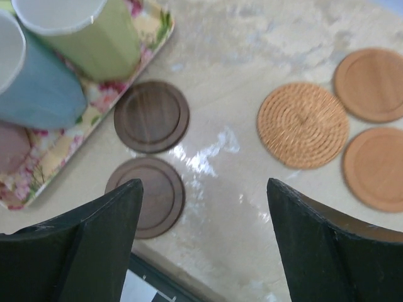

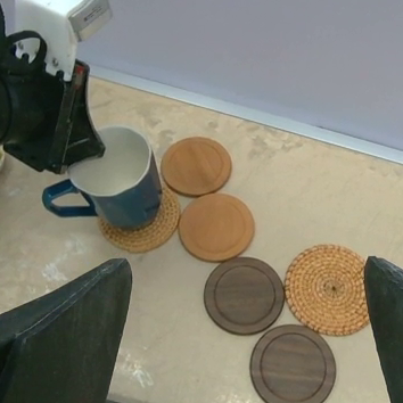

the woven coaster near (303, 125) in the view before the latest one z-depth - 273 millimetres
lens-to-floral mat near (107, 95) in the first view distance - 300 millimetres
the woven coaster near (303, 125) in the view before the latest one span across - 100 millimetres
